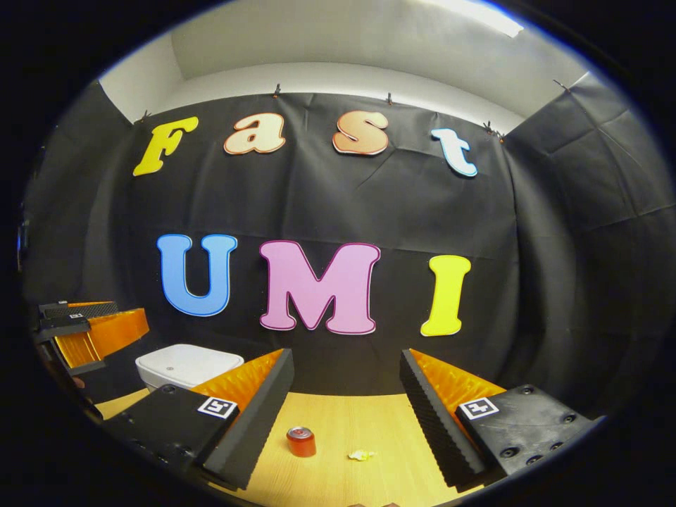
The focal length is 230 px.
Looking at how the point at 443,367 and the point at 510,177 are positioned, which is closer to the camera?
the point at 443,367

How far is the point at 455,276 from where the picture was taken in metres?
0.662

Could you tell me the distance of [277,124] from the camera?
698 millimetres

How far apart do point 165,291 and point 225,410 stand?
77.8cm

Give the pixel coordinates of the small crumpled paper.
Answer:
(361, 455)

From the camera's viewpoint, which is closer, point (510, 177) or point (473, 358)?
point (473, 358)

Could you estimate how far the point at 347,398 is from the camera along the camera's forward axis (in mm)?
661

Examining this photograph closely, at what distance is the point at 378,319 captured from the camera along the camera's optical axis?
64.0cm

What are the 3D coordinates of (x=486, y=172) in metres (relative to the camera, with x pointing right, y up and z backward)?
(0.626, 0.398, -0.740)

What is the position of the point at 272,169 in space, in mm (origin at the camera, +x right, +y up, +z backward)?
(-214, 314, -670)

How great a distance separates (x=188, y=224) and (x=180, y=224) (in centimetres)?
3.3

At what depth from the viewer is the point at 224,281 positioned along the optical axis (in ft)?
2.045

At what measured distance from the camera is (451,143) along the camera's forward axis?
29.24 inches

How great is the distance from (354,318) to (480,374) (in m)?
0.628

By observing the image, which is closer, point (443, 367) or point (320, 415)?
point (443, 367)

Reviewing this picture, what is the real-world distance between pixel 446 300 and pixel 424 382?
649 mm

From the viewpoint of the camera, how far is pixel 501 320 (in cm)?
65.9

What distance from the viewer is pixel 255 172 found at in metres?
0.665
